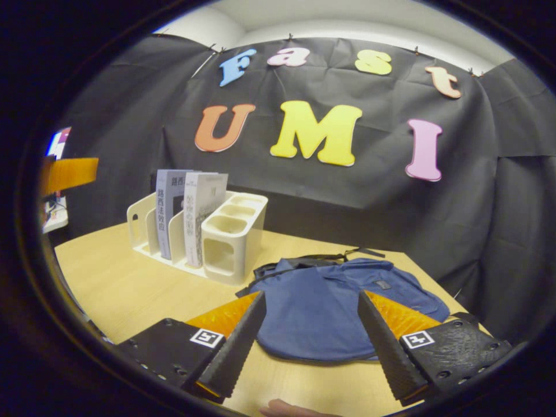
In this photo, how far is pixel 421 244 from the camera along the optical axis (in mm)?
637

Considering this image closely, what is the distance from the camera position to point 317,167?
742 millimetres

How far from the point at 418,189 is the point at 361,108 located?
1.540ft

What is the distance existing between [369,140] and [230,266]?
715 mm

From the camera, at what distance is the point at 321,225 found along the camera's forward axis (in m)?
0.753

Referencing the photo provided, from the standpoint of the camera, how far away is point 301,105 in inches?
29.63

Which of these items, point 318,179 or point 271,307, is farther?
point 318,179

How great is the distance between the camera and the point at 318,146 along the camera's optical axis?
29.22 inches

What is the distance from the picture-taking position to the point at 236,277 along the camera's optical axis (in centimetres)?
38.1

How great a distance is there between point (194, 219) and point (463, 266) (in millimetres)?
1053

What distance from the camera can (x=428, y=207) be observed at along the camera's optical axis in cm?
60.4

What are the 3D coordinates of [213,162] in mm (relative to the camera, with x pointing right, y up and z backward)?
(-320, 257, -873)

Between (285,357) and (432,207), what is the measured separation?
796 millimetres

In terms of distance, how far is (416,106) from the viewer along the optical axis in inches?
23.01

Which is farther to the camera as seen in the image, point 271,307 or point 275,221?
point 275,221

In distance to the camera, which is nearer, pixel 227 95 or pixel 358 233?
pixel 358 233

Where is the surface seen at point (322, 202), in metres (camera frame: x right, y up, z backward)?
(0.172, 0.027, -0.731)
